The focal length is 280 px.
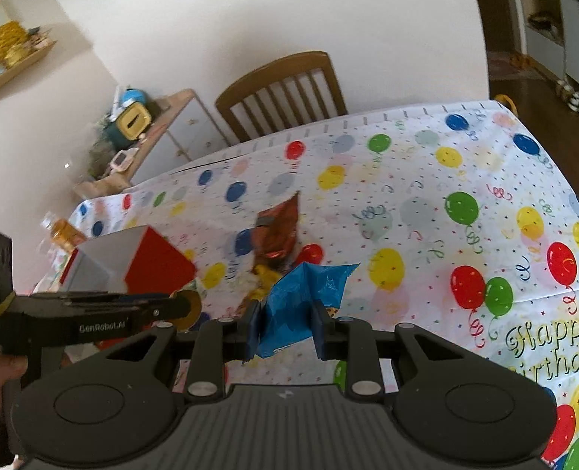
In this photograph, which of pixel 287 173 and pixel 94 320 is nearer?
pixel 94 320

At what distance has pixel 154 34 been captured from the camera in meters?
0.847

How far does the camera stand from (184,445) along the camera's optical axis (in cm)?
3.7

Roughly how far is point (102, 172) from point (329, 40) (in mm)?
985

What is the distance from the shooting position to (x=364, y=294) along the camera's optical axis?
0.274 meters

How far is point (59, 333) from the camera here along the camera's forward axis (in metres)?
0.116

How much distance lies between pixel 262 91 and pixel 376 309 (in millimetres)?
916

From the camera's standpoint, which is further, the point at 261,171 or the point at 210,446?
the point at 261,171

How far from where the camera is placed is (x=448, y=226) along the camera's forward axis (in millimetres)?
276

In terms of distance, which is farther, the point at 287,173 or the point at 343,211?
the point at 287,173

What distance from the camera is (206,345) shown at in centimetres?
7.4

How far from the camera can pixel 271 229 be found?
28.9 centimetres

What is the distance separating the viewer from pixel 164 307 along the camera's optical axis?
0.188 meters

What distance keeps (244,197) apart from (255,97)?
647 mm

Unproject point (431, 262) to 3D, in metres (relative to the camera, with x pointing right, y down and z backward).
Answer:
(0.147, 0.027, -0.262)

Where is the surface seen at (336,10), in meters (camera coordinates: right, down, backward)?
(0.171, -0.801, -0.746)

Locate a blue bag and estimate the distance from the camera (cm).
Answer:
[299, 304], 12.7 cm

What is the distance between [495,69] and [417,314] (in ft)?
8.406
